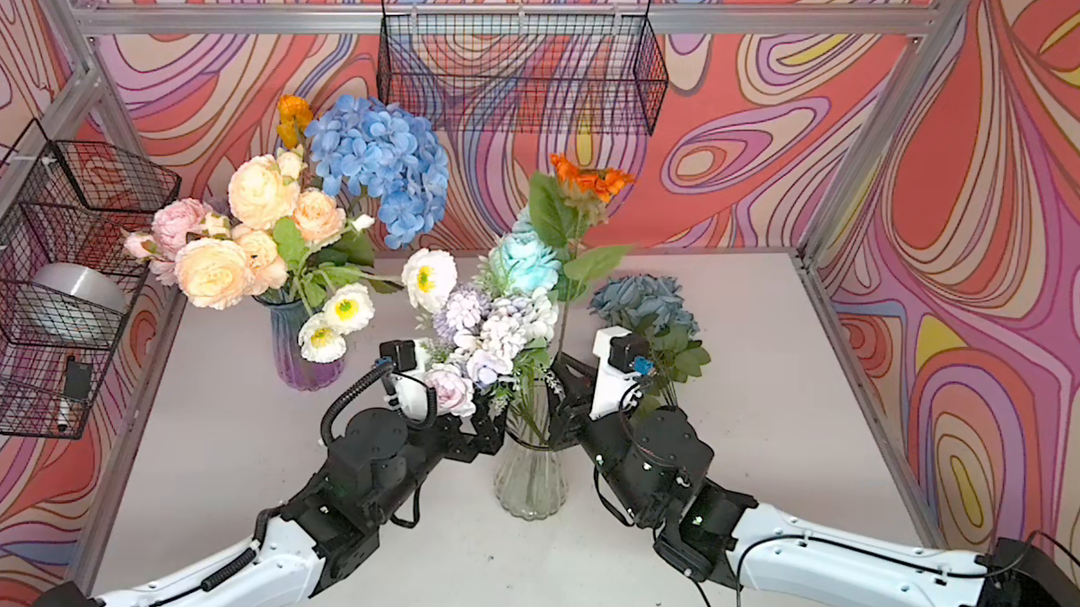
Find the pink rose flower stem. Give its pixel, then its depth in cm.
(170, 222), 70.7 cm
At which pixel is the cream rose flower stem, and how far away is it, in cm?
(263, 192), 69.5 cm
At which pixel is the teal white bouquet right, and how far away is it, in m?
(655, 308), 1.014 m
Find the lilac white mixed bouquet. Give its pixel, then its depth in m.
(489, 335), 0.639 m
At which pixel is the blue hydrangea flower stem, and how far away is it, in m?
(386, 153), 0.718 m
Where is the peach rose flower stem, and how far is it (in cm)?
(320, 217), 73.9 cm
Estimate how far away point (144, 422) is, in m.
1.010
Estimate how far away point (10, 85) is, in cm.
81.2
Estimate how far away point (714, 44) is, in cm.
99.7
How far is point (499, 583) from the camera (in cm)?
85.9
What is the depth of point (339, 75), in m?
1.017
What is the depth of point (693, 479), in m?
0.564
